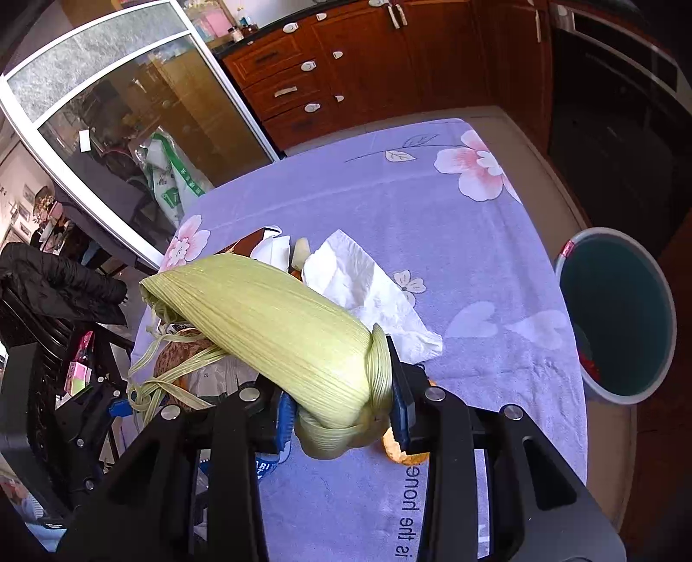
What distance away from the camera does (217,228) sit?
0.41 meters

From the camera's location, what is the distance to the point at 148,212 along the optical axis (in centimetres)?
139.7

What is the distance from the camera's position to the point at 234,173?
1077mm

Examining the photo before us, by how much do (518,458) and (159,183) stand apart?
4.609ft

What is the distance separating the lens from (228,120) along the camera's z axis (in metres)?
1.02

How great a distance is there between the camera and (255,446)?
6.4 cm

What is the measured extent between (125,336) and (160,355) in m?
0.96

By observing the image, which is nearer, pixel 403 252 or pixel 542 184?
pixel 403 252

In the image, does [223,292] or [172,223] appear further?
[172,223]

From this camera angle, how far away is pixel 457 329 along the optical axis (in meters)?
0.21

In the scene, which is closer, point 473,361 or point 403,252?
point 473,361

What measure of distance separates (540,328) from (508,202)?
14.6cm

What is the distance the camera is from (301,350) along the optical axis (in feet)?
0.29

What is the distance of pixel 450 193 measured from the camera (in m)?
0.28

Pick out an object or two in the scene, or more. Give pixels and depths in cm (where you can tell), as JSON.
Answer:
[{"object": "teal-lined bin", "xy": [619, 316]}, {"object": "glass door", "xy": [108, 143]}, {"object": "green corn husk", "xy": [277, 324], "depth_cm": 9.3}]

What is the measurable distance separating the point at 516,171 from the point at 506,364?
1006mm

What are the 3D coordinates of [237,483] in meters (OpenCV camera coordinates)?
(-0.024, 0.047, 0.044)

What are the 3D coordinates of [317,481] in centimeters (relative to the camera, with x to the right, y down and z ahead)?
(-2.1, 17.1, 17.6)
